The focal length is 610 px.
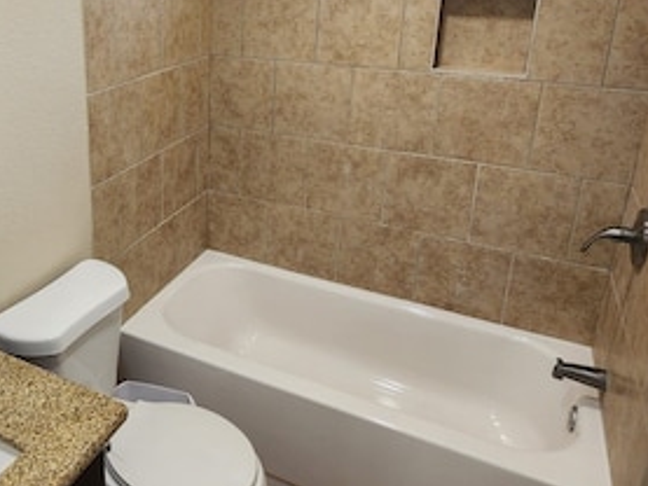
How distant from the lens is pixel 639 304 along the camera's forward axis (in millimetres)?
1899

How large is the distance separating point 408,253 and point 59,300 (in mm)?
1398

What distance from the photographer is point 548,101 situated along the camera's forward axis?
7.30 ft

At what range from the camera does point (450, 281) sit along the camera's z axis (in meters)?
2.59

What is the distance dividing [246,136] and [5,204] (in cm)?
123

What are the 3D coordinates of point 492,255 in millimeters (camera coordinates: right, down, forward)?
(565, 18, 2501)

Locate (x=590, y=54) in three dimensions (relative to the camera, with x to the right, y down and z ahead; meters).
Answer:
(0.80, -0.61, 2.13)

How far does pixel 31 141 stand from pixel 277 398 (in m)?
1.13

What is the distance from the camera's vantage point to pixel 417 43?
7.35 ft

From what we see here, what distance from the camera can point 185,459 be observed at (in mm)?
1700

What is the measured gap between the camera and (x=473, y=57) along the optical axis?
7.49 feet

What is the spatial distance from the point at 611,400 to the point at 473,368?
0.55m

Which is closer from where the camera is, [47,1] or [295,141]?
[47,1]

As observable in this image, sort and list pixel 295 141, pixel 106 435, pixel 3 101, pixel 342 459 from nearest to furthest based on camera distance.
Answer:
pixel 106 435, pixel 3 101, pixel 342 459, pixel 295 141

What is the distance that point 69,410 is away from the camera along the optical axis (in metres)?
1.16

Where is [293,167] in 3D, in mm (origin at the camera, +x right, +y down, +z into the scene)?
(-140, -321, 2566)

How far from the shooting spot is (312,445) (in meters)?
2.14

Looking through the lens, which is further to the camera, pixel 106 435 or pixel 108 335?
pixel 108 335

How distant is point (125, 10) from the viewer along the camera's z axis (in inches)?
70.3

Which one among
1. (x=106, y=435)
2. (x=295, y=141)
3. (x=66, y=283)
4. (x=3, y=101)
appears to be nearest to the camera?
(x=106, y=435)

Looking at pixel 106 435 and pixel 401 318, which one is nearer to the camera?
pixel 106 435

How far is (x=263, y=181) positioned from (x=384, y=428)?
1074 mm

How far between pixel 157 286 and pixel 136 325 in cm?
24
